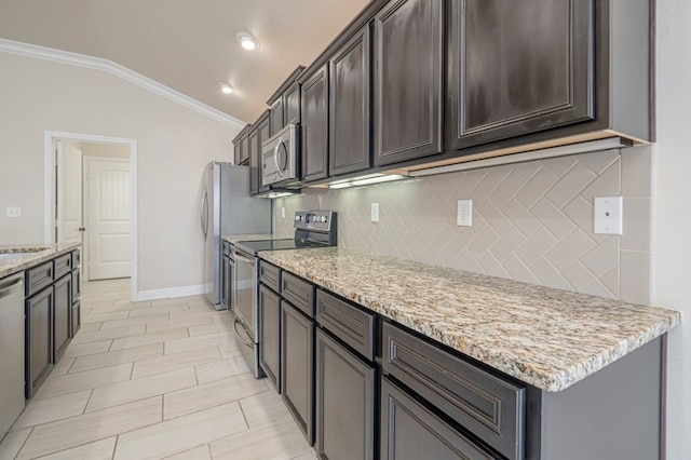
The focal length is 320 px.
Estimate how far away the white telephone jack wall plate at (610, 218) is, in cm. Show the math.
Opposite edges: (608, 196), (608, 234)
Actual size ≈ 11.7 cm
Size in the image = 234 − 196 = 38 px
Depth = focal length × actual size ÷ size in the image = 320 × 11.7 ÷ 38 = 98.5 cm
